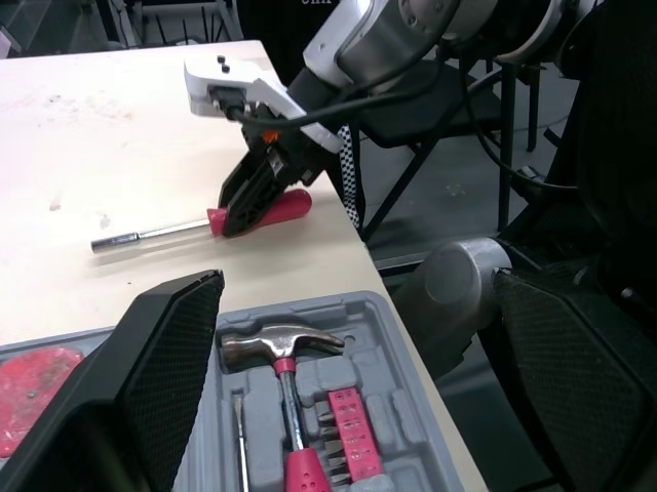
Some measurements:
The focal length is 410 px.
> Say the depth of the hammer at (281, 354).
Approx. 0.239 m.
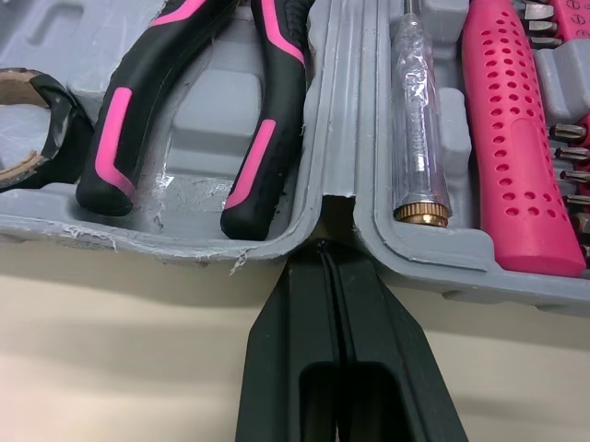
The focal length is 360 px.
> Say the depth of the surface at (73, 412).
Approx. 0.083 m.
